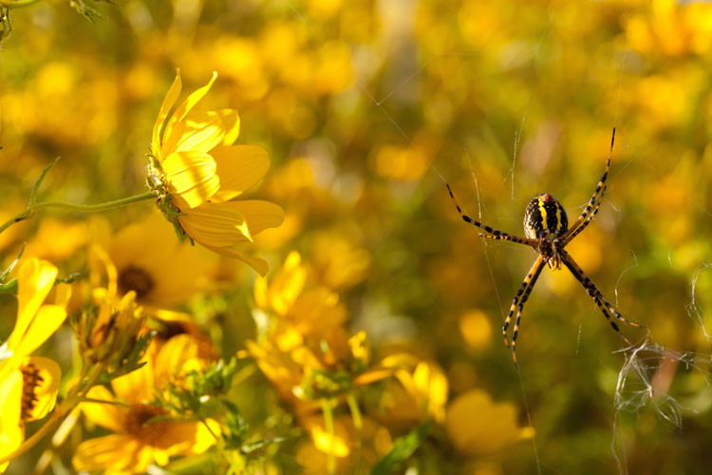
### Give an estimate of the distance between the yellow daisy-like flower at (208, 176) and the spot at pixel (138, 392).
About 2.7 inches.

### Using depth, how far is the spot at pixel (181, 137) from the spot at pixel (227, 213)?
About 0.7 inches.

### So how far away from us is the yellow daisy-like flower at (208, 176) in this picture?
About 8.8 inches.

